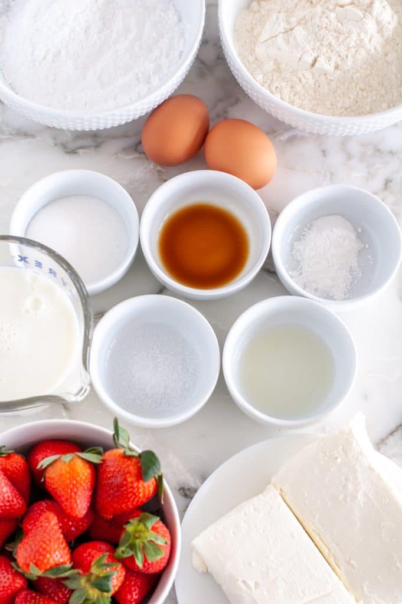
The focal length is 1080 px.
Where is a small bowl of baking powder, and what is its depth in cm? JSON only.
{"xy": [336, 246], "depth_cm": 74.9}
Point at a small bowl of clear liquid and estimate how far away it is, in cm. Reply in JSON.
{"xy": [289, 361], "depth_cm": 74.0}
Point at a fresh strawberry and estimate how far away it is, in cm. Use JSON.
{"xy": [126, 477], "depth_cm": 59.8}
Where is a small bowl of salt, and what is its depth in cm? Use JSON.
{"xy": [154, 360], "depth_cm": 73.5}
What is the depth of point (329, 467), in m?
0.675
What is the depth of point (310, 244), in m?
0.748
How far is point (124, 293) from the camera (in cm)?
75.0
